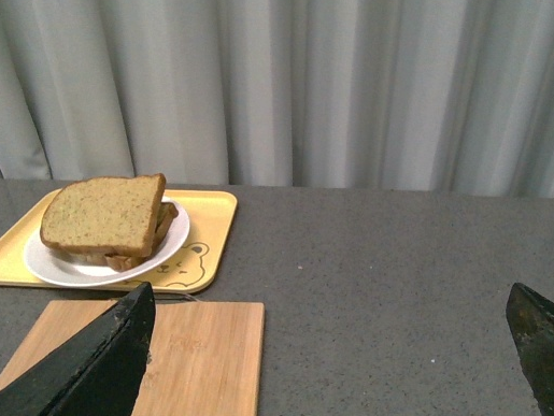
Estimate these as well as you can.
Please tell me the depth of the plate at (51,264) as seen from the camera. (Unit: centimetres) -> Looks like 52.5 centimetres.
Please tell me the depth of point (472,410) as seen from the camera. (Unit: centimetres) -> Looks like 38.1 centimetres.
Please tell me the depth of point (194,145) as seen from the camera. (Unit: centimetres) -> Looks like 70.5 centimetres.
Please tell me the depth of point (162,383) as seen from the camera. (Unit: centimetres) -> Looks like 39.5 centimetres.
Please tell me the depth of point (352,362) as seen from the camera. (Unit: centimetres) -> Looks like 42.6 centimetres.
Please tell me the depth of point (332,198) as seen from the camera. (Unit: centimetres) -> Looks like 71.1 centimetres.
